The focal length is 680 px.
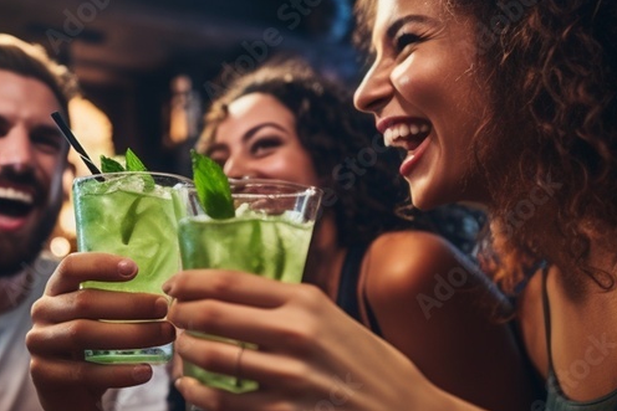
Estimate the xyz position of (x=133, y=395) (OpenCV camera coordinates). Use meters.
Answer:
(-0.54, 0.59, 2.04)

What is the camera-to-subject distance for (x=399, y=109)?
5.11 feet

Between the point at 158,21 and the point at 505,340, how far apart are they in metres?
3.47

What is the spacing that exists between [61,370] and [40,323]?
101mm

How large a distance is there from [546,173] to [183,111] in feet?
12.6

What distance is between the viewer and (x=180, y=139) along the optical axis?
5.05m

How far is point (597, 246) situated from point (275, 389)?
904mm

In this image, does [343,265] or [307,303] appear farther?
[343,265]

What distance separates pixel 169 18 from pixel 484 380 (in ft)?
11.6

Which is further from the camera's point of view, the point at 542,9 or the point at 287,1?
the point at 287,1

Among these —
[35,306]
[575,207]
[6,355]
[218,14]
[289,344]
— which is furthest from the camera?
[218,14]

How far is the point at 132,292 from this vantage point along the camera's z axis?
117 centimetres

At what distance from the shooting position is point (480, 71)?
155cm

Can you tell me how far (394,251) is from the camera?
1778 mm

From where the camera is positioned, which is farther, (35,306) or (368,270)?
(368,270)

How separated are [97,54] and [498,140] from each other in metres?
3.99

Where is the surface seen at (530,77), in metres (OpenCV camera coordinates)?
(0.44, -0.26, 1.50)

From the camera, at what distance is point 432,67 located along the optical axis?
150cm

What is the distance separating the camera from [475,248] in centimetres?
222

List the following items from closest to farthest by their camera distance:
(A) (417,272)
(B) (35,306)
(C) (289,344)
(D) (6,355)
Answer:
(C) (289,344) → (B) (35,306) → (A) (417,272) → (D) (6,355)

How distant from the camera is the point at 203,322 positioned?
31.1 inches

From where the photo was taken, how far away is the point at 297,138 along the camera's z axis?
91.5 inches

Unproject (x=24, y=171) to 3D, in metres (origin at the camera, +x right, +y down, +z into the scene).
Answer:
(-1.00, -0.12, 2.29)
